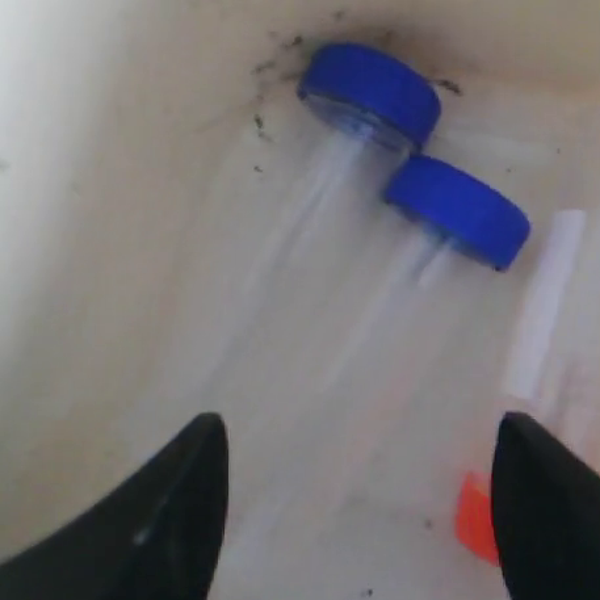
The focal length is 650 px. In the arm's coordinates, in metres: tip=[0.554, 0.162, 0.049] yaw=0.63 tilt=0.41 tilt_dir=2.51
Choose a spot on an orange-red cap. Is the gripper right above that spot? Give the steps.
Orange-red cap: pixel (475, 519)
Going straight down, the gripper lands at: (383, 419)
Gap right in the image ≈ 0.024 m
Gap up in the image ≈ -0.023 m
Image right, in the arm's axes = (cos(yaw), sin(yaw)) = (cos(0.63), sin(0.63)) = (0.808, 0.589)
Image up, in the arm's axes = (-sin(yaw), cos(yaw)) = (-0.589, 0.808)
Move = gap right × image right + gap up × image up = 0.024 × (0.808, 0.589) + (-0.023) × (-0.589, 0.808) = (0.033, -0.004) m
Target = tip + move = (0.554, 0.162) + (0.033, -0.004) = (0.587, 0.158) m
Distance to move = √(0.033² + (-0.004)²) = 0.033 m
Lined up (within 0.02 m)? 0.033 ≥ 0.02, so no
